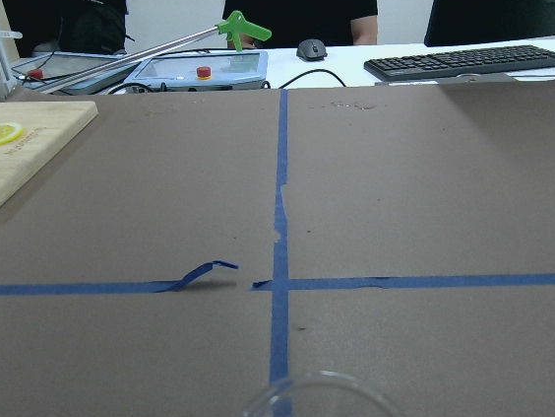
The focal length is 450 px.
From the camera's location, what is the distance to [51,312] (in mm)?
276

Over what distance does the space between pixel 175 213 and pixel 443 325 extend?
0.217m

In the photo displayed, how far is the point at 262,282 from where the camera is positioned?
0.960 feet

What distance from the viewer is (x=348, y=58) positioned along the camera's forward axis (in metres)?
1.142

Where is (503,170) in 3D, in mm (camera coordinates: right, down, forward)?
(204, -35, 412)

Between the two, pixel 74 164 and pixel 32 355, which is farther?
pixel 74 164

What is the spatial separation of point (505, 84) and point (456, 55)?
505mm

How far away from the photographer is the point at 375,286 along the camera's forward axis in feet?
0.941

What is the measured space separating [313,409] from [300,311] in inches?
2.60

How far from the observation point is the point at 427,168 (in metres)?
0.420

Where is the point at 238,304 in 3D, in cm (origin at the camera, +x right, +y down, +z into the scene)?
(-2.4, 5.8, 27.7)

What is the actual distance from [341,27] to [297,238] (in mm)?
1304

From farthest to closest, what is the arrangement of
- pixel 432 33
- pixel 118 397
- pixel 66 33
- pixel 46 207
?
1. pixel 66 33
2. pixel 432 33
3. pixel 46 207
4. pixel 118 397

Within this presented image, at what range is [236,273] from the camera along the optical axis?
30.1cm

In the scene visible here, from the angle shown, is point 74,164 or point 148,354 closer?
point 148,354

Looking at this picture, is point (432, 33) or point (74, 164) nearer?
point (74, 164)

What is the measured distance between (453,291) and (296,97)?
382mm

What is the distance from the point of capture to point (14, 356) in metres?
0.248

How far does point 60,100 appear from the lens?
2.006 feet

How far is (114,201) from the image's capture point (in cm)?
38.6

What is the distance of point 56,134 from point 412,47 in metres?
1.010

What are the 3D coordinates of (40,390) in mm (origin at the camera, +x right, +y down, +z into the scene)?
(-119, 92, 229)

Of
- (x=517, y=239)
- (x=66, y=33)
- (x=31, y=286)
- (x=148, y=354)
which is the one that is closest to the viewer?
(x=148, y=354)
